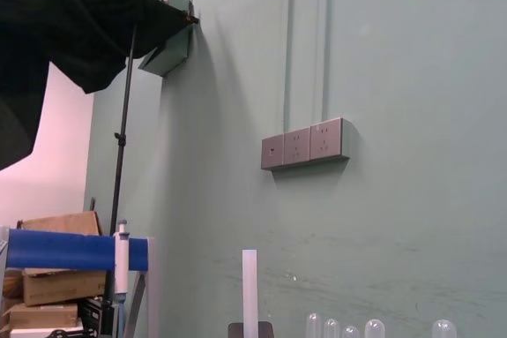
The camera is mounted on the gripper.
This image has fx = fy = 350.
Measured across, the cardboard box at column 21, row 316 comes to 10.6 centimetres.
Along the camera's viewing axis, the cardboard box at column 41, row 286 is 175.5 centimetres out.
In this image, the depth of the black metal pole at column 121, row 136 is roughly 120.1 centimetres.
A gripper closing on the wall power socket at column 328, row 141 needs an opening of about 8.8 centimetres.
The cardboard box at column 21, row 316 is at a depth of 163.5 centimetres.
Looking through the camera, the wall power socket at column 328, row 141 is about 79.6 centimetres away.
